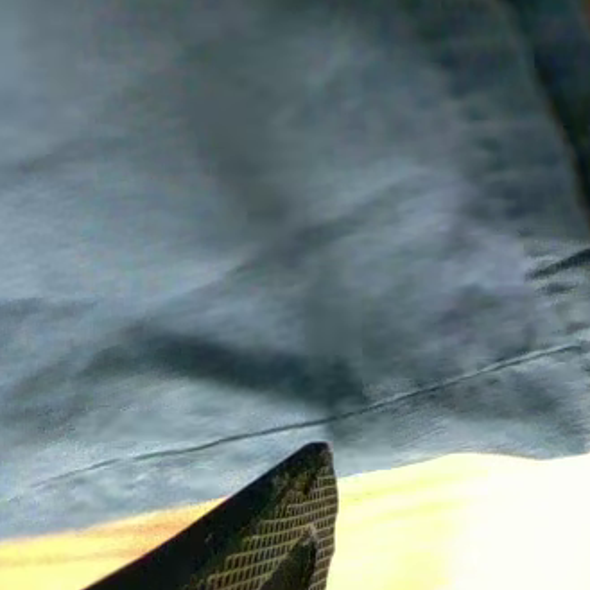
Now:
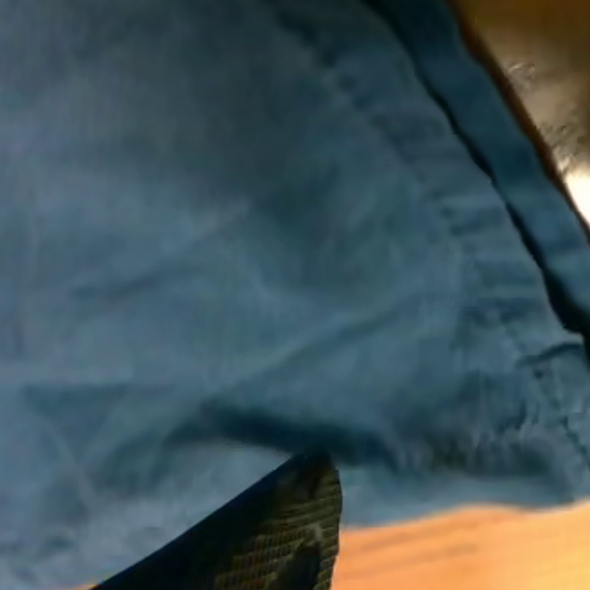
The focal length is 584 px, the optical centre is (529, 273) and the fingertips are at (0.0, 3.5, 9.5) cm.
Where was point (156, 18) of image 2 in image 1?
out of view
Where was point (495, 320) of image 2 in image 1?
[502, 219]
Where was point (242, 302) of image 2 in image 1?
[174, 192]
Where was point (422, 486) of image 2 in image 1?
[397, 428]
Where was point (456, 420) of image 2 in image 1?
[444, 347]
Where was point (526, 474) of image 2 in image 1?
[529, 413]
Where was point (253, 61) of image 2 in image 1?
out of view
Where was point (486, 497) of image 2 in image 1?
[478, 441]
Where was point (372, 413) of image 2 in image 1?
[338, 339]
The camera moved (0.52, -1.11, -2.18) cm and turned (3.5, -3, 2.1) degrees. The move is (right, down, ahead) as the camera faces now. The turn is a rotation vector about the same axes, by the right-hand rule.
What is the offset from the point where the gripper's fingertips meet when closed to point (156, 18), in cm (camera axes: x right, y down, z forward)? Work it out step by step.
Match in image 1: out of view, so can't triangulate
Depth ≈ 8.3 cm
Right of the camera = (x − centre x) × depth / focal length = (156 − 529) × 8.3 / 584 = -5.3 cm
Down from the camera = (y − centre y) × depth / focal length = (18 − 273) × 8.3 / 584 = -3.6 cm
From the fingertips = (right, down, depth) − fingertips = (-5.3, -3.6, 8.3) − (0.0, 3.5, 9.5) = (-5.3, -7.1, -1.2) cm
Would the fingertips close on that exact spot? no
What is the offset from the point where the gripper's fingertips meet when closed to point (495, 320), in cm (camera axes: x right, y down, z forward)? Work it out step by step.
Match in image 1: (502, 219)
Lens distortion: small
Corrected for the turn = (502, 219) rotated by (-3.5, 3, -2.1) degrees = (531, 255)
Disparity in y = 255 − 320 = -65 px
Pixels from centre = 255 − 273 = -18 px
Depth = (focal length × move down − pixels from centre × move ahead) / disparity = (584 × (-1.11) − (-18) × (-2.18)) / (-65) = (-648.24 − 39.24) / (-65) = -687.48 / (-65) = 10.6 cm
Right of the camera = (x − centre x) × depth / focal length = (495 − 529) × 10.6 / 584 = -0.6 cm
Down from the camera = (y − centre y) × depth / focal length = (320 − 273) × 10.6 / 584 = 0.9 cm
From the fingertips = (right, down, depth) − fingertips = (-0.6, 0.9, 10.6) − (0.0, 3.5, 9.5) = (-0.6, -2.6, 1.1) cm
Would the fingertips close on that exact spot? no
